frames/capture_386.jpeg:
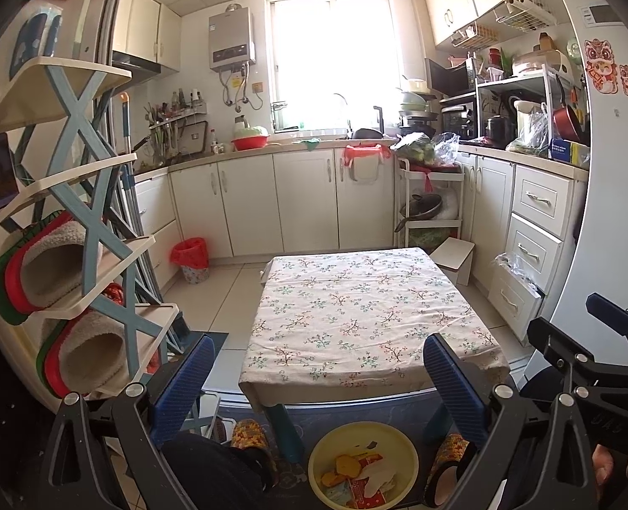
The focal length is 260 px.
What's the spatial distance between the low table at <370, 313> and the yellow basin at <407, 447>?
320 millimetres
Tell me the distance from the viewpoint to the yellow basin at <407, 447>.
403 millimetres
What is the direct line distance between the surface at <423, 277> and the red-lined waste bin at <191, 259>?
1385 millimetres
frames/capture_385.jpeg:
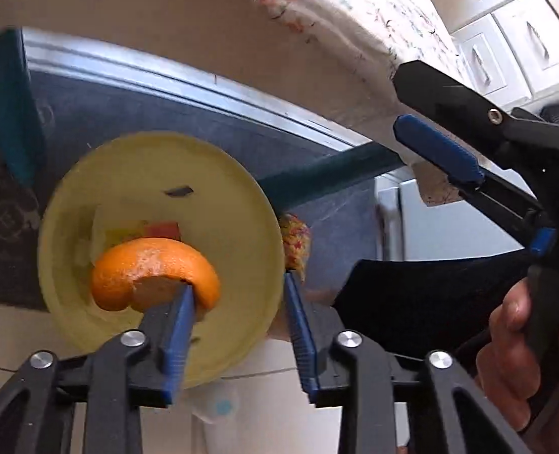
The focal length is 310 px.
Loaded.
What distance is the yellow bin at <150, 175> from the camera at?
304 millimetres
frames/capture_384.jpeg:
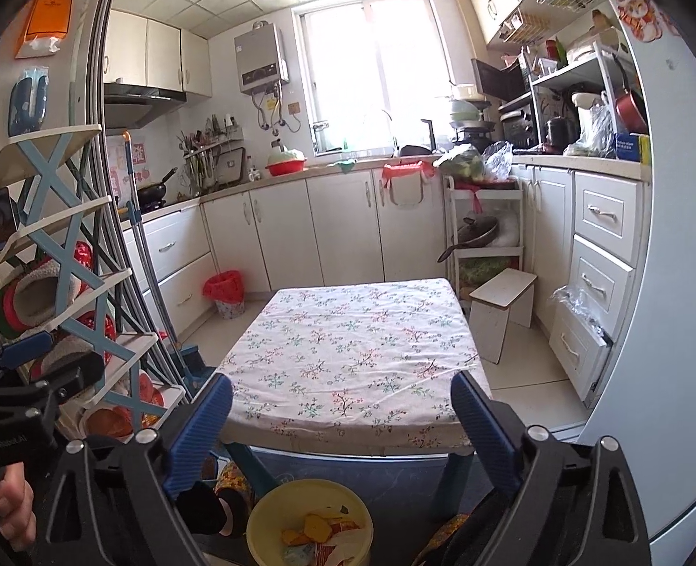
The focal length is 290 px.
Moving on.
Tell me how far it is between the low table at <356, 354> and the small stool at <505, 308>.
676 millimetres
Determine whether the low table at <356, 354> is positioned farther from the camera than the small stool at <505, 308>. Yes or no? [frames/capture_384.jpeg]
no
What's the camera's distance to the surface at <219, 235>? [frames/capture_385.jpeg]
377 millimetres
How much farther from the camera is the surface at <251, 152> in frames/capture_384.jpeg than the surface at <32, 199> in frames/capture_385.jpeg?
1631 millimetres
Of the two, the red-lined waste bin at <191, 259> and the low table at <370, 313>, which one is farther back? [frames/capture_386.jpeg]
the red-lined waste bin
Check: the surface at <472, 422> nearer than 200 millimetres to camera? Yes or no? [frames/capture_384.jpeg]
yes
